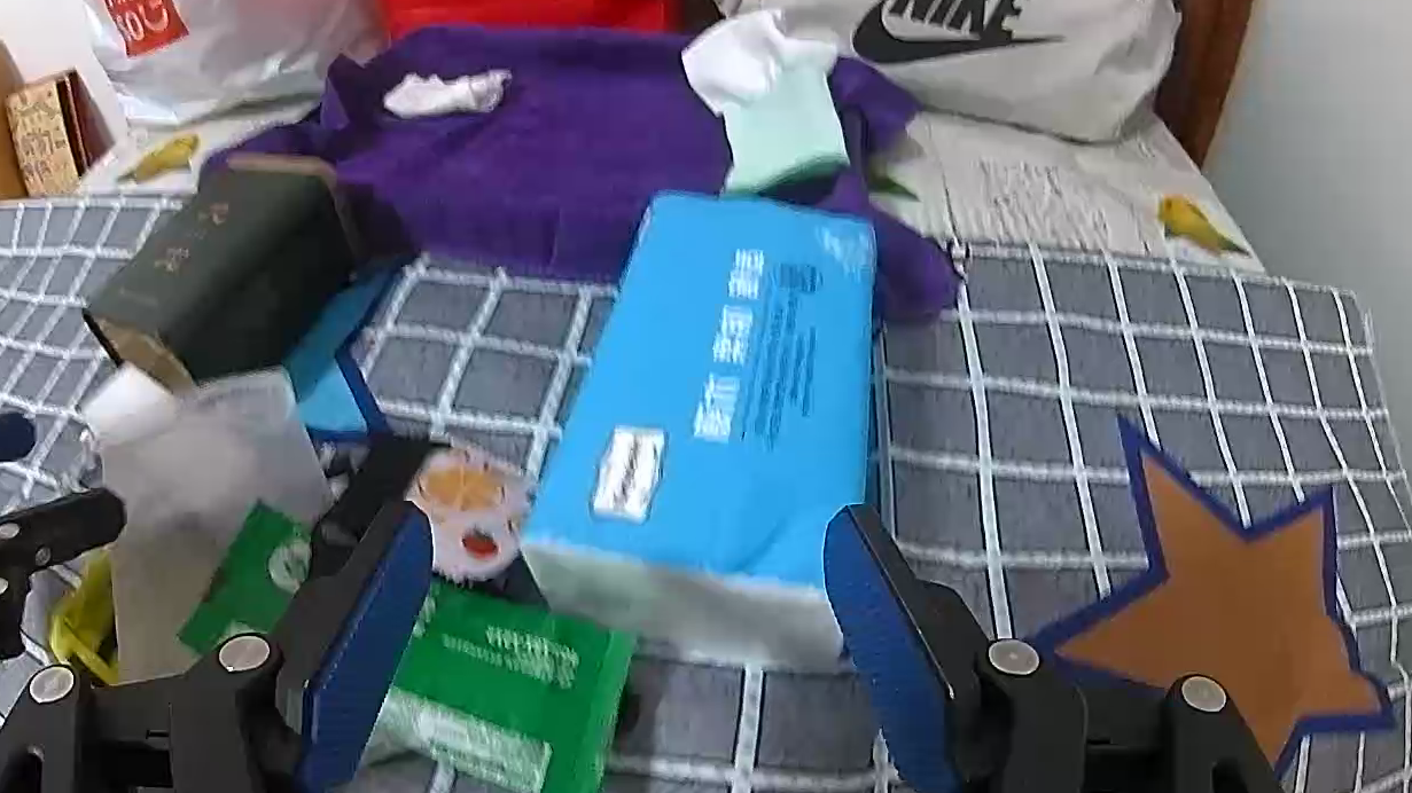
Q: If the hand sits mid-frame, which side of it, right or left, has less room to spare because of the white cloth at 413,97?
a) left
b) right
A: a) left
Q: If this photo were rotated 90 degrees counterclockwise, would the white cloth at 413,97 end up nearer the bottom or top?
a) top
b) bottom
A: b) bottom
